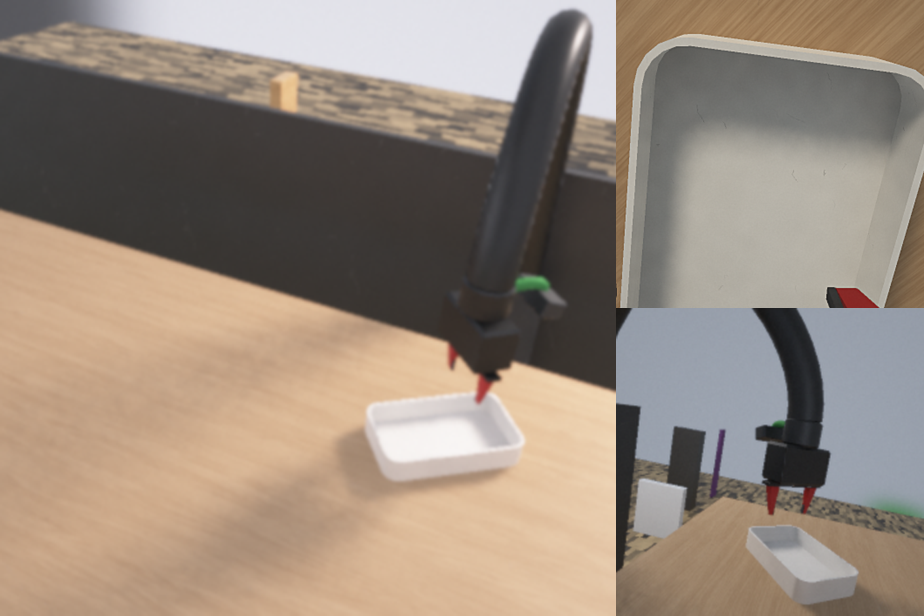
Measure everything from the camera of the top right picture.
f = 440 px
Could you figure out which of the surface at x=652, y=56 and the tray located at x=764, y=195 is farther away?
The tray located at x=764, y=195

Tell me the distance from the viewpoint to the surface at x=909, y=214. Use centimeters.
Approximately 17.8cm

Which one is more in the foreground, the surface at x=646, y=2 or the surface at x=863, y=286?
The surface at x=646, y=2

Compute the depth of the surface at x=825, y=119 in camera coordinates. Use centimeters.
Approximately 19.5cm

